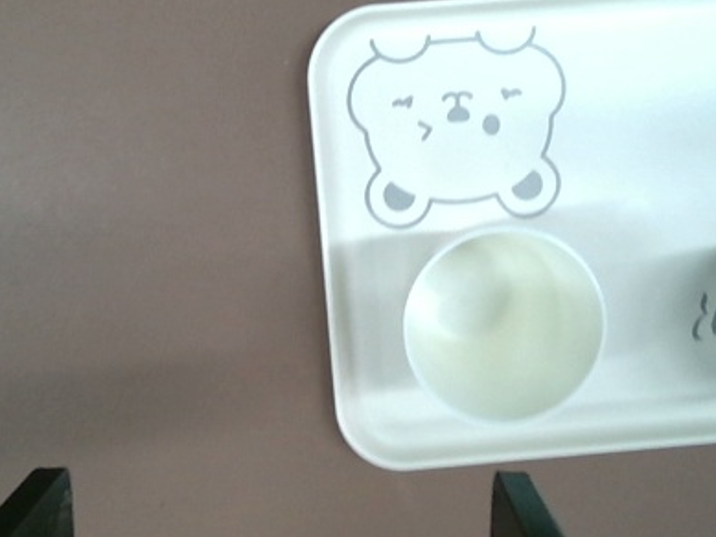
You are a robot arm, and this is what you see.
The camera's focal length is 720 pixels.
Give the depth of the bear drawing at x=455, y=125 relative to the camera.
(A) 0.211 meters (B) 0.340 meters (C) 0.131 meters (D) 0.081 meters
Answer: (B) 0.340 meters
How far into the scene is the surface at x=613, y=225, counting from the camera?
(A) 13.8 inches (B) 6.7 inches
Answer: (A) 13.8 inches
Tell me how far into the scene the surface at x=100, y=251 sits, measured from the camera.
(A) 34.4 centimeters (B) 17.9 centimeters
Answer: (A) 34.4 centimeters
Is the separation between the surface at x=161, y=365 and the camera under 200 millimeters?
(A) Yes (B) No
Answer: (B) No
